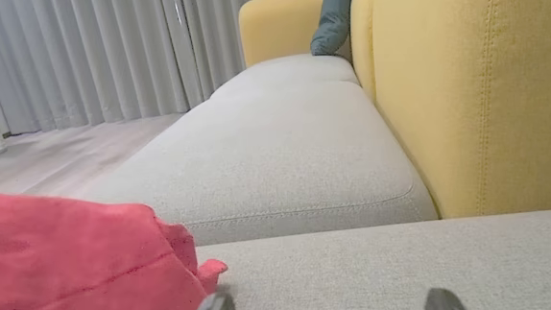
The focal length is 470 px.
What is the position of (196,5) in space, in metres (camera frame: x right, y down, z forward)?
(-0.556, -1.047, 3.819)

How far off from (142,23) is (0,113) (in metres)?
1.385

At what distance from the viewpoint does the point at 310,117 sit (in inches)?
40.73

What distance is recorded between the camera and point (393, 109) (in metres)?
1.076

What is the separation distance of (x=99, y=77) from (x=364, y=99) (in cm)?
314.6

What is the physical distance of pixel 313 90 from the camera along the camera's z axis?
1.419 m

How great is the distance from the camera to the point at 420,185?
2.185 ft

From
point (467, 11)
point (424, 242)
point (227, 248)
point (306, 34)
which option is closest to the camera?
point (424, 242)

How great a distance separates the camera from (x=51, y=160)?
116.60 inches

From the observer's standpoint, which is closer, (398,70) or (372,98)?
(398,70)

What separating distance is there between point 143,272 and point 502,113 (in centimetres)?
42.7

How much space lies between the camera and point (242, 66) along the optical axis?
153.53 inches

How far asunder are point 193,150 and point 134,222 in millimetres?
622

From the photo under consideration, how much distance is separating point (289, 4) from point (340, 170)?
2.306 m

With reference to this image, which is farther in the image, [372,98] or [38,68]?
[38,68]

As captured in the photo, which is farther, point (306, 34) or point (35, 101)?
point (35, 101)

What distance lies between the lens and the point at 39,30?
12.903ft

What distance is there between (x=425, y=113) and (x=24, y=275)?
625mm

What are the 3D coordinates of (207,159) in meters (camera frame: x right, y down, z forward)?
(-0.107, 0.010, 0.793)

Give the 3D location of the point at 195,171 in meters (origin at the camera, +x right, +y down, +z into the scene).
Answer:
(-0.121, 0.027, 0.749)

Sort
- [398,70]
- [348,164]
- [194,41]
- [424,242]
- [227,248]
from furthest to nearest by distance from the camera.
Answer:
[194,41], [398,70], [348,164], [227,248], [424,242]

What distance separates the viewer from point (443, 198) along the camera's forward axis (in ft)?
2.085

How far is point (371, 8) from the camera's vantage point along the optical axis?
5.329 ft
